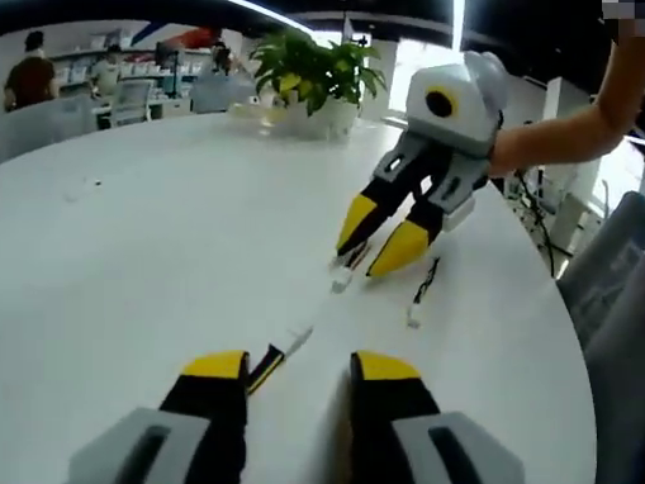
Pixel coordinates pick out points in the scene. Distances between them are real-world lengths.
**Question:** How far is the spot at [341, 4] to the spot at [161, 200]? Roughly is fine. Spell it out.
**Answer:** Five hundred forty-one centimetres.

**Question:** is the spot at [161, 200] closer than 14 centimetres to the camera
Answer yes or no.
**Answer:** No.

**Question:** Which of these is closer to the viewer: the spot at [91, 273] or the spot at [283, 75]?
**Answer:** The spot at [91, 273].

**Question:** Does the spot at [337, 427] appear deeper in the image than the spot at [138, 212]? Answer yes or no.
**Answer:** No.

**Question:** Which one is closer up, the spot at [98, 157] or the spot at [341, 4]?
**Answer:** The spot at [98, 157].

**Question:** The spot at [91, 273] is how far from the spot at [98, 157]? Roughly is fine. Spell it out.
**Answer:** Forty-two centimetres.

